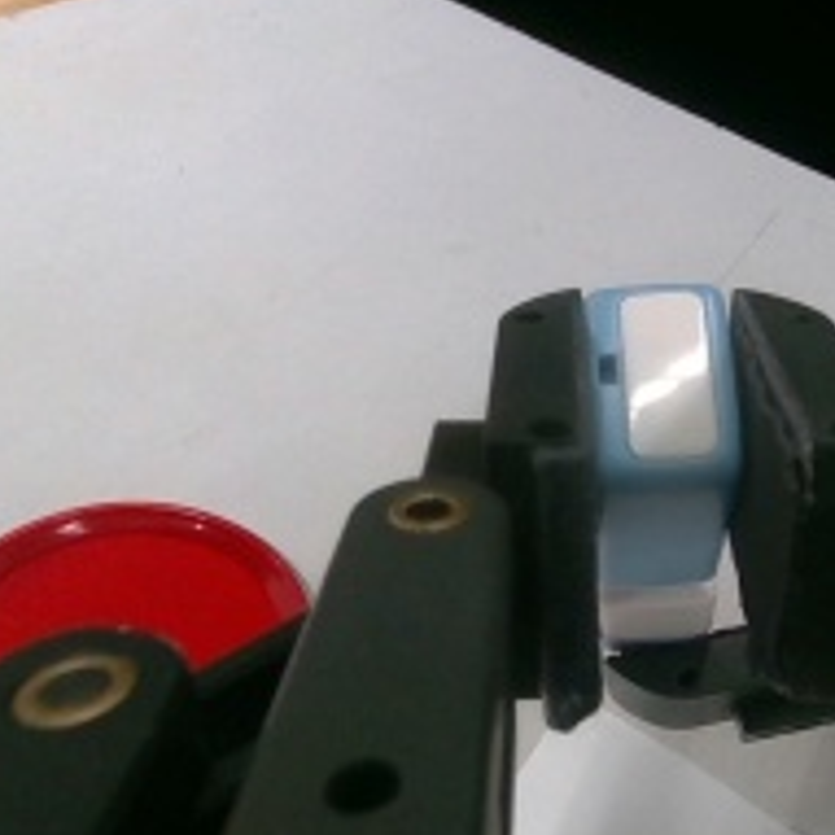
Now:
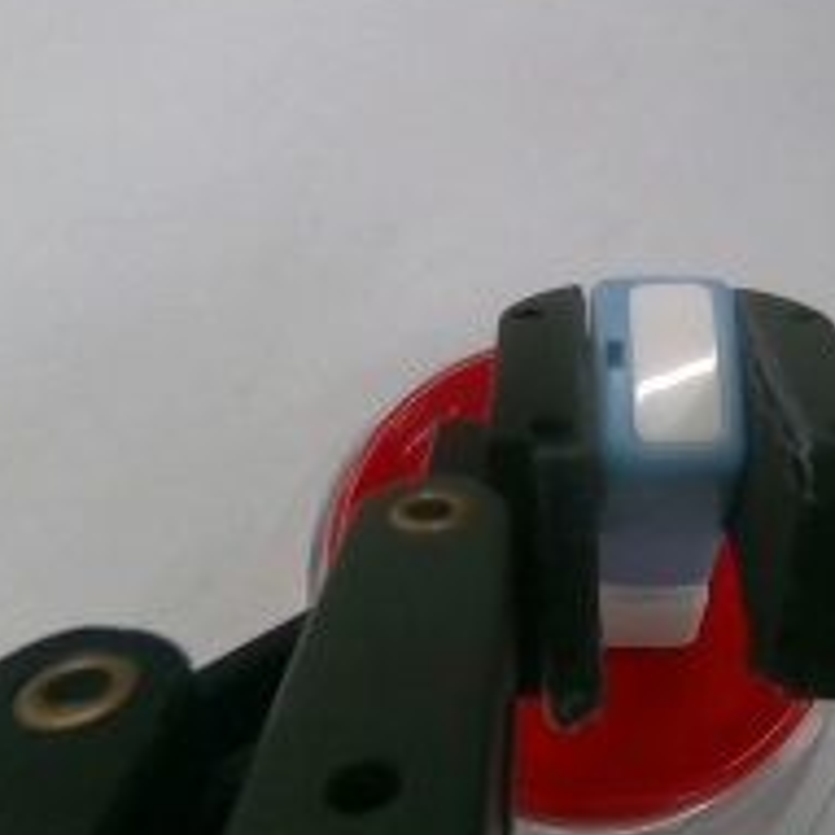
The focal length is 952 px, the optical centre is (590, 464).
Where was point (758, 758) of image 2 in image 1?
hidden
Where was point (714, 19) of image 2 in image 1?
[306, 294]
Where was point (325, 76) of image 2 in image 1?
out of view
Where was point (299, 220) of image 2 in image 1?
out of view
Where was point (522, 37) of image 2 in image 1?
[149, 299]
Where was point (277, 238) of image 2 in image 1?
out of view
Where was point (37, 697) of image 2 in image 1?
on the gripper
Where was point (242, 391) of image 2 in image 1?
out of view
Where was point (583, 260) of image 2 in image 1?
[169, 457]
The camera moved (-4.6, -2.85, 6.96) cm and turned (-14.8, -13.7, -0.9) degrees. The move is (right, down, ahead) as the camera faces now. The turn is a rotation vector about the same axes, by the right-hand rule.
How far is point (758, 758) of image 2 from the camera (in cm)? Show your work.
Same point in image 1: hidden, so can't triangulate
Depth by eye ≈ 12.7 cm
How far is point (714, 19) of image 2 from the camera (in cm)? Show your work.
Same point in image 1: (306, 294)
Lens distortion: small
With the camera's turn undone = (306, 294) rotated by (14.8, 13.7, 0.9) degrees = (534, 31)
Disparity in x = 534 - 714 = -180 px
Pixels from centre = 534 - 590 = -56 px
Depth = (focal length * move right - pixels from centre * move ahead) / disparity = (952 * (-4.6) - (-56) * 6.96) / (-180) = (-4379.2 - (-389.76)) / (-180) = -3989.44 / (-180) = 22.2 cm
